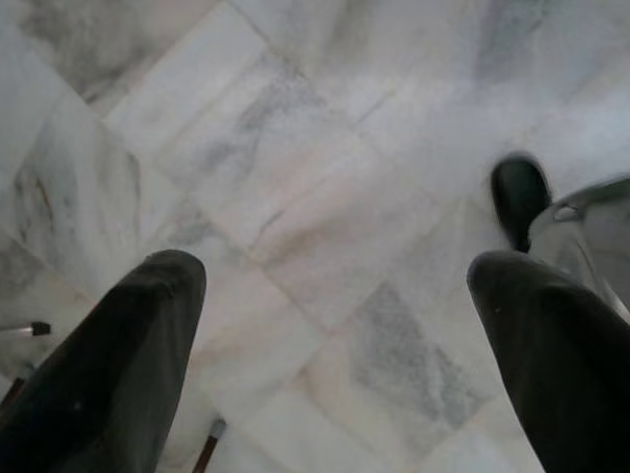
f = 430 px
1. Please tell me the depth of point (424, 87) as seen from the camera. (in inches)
25 in.
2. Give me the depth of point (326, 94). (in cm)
66 cm.
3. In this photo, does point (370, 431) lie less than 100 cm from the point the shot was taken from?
Yep.
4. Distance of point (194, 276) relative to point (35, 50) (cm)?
93 cm.
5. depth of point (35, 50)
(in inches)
31 in.
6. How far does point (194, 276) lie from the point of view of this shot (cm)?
9 cm.
